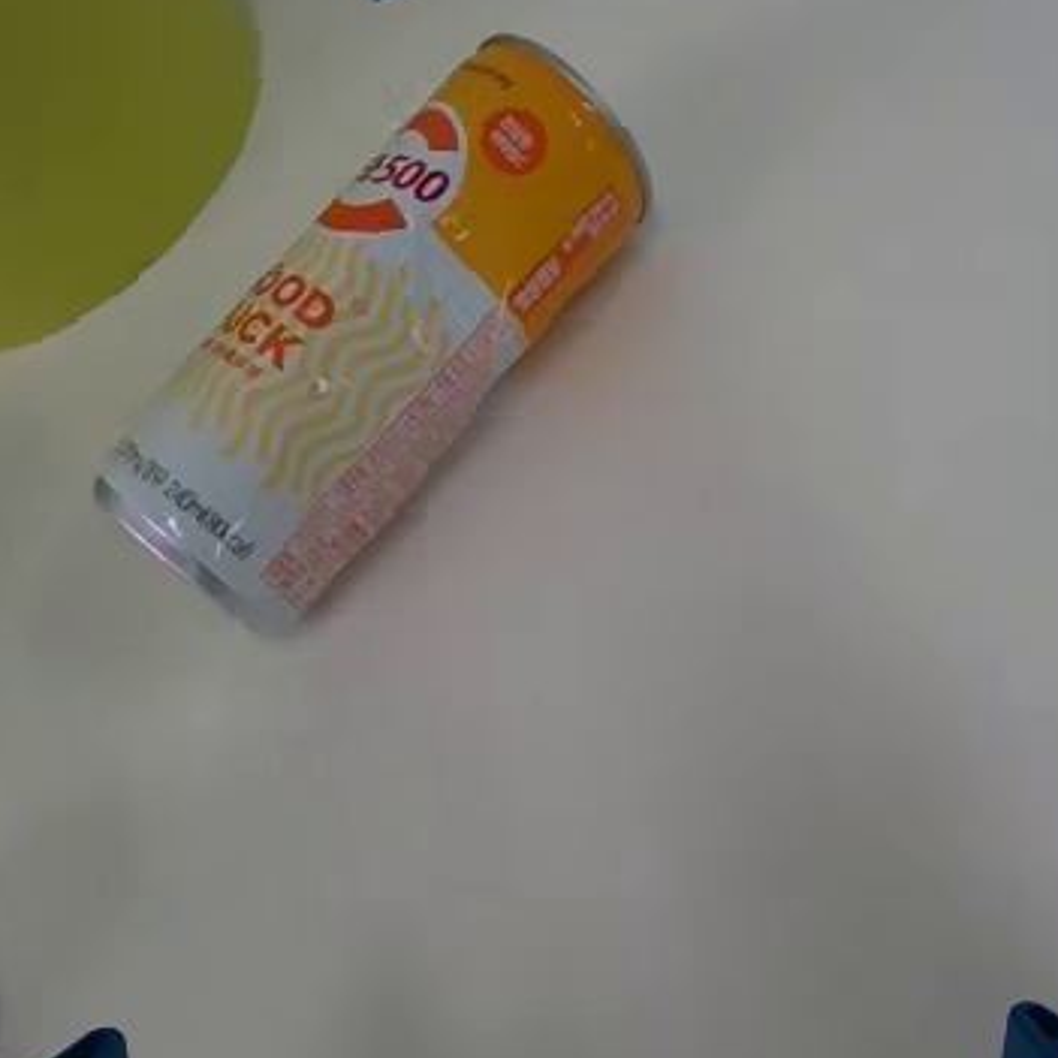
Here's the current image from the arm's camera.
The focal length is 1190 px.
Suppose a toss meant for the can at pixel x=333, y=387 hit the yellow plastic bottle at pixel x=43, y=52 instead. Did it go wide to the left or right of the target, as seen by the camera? Left.
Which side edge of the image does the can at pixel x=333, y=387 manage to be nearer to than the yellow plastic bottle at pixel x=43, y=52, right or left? Right.
